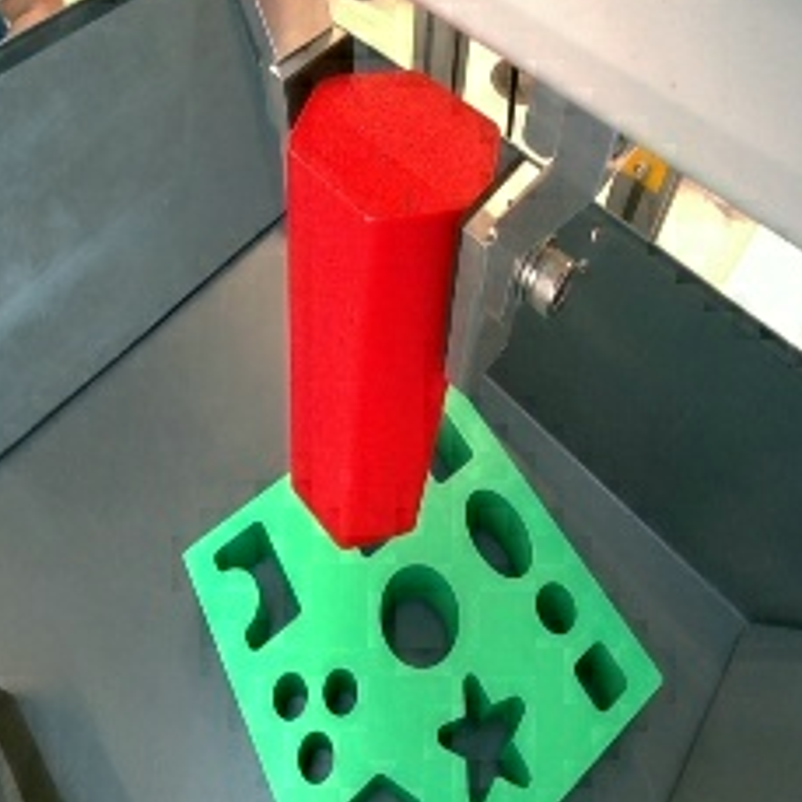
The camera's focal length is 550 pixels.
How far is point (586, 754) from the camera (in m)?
0.322
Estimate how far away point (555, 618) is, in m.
0.383
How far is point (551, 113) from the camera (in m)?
0.094
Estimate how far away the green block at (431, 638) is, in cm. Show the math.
Actual size ≈ 22.7 cm
Opposite edges: (261, 757), (569, 543)
Apparent size = √((569 - 261)² + (757 - 543)²) = 375 px
Distance = focal length · actual size / apparent size = 550 · 22.7 / 375 = 33.3 cm
